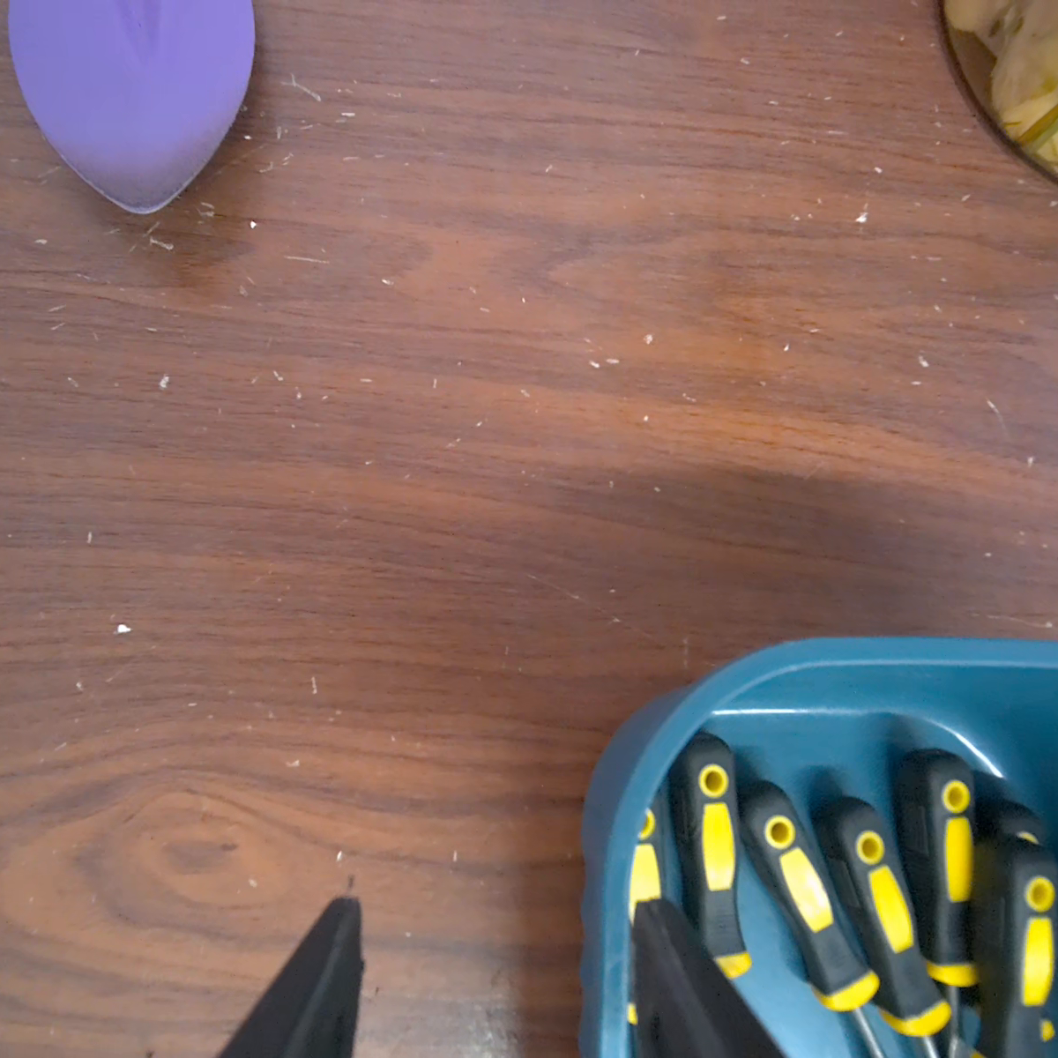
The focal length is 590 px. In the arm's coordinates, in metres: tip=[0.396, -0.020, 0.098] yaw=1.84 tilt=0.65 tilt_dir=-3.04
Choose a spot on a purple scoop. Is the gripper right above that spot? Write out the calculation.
Purple scoop: pixel (132, 101)
Spot straight below the gripper: (456, 808)
Error right in the image ≈ -0.100 m
Error up in the image ≈ 0.198 m
Image right, in the arm's axes = (cos(yaw), sin(yaw)) = (cos(1.84), sin(1.84)) = (-0.266, 0.964)
Image up, in the arm's axes = (-sin(yaw), cos(yaw)) = (-0.964, -0.266)
Move = error right × image right + error up × image up = -0.100 × (-0.266, 0.964) + 0.198 × (-0.964, -0.266) = (-0.164, -0.149) m
New position = tip + move = (0.396, -0.020) + (-0.164, -0.149) = (0.232, -0.169) m
Distance to move = √((-0.164)² + (-0.149)²) = 0.222 m
Lined up (within 0.02 m)? 0.222 ≥ 0.02, so no
